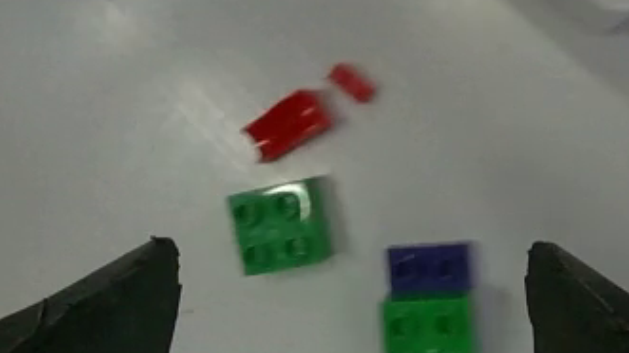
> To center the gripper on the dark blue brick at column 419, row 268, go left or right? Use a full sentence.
Horizontally, the dark blue brick at column 419, row 268 is offset from the gripper to the right.
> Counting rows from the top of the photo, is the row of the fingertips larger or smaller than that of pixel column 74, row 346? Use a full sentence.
The row number is smaller for the fingertips.
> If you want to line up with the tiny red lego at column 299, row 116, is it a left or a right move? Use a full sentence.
Aligning the TCP with the tiny red lego at column 299, row 116 requires a shift to the left.
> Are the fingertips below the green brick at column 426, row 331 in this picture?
Nope.
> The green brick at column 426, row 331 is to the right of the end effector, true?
Yep.
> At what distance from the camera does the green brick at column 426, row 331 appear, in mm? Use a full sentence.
In this image, the depth of the green brick at column 426, row 331 is roughly 260 millimeters.
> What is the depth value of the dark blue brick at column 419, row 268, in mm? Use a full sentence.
The camera is separated from the dark blue brick at column 419, row 268 by 277 millimeters.
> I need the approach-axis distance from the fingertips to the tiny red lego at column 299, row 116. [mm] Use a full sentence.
Measured along the approach axis, the fingertips are short of the tiny red lego at column 299, row 116 by 113 millimeters.
